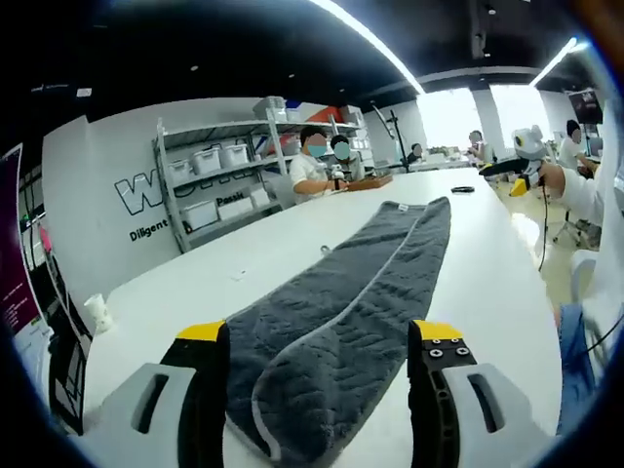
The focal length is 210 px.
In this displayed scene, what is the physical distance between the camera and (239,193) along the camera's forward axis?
288.2 cm

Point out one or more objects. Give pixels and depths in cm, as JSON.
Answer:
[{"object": "white counter", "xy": [195, 283], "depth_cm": 47.9}, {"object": "grey towel", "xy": [342, 311], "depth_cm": 25.2}]

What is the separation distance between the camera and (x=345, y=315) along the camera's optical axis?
0.771 feet

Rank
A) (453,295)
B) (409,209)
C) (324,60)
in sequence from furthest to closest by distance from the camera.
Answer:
(324,60) → (409,209) → (453,295)

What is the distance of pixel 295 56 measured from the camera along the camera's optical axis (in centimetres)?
215.7

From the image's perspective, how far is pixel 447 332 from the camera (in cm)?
7.9

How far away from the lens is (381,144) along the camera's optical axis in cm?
543.4

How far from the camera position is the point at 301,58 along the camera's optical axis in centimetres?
227.5

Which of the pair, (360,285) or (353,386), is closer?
(353,386)

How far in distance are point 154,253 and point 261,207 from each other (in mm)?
1516

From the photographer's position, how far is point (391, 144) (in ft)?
17.187

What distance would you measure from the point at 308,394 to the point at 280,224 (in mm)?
826

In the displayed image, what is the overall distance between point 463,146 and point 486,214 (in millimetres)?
5807

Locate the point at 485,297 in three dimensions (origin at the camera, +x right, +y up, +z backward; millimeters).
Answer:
(218, -83, -190)

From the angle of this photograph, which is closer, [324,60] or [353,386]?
[353,386]

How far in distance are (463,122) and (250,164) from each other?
5.653 meters

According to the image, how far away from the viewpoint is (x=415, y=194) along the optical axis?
0.860 m

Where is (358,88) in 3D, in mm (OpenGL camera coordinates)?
(978, 3339, -3840)
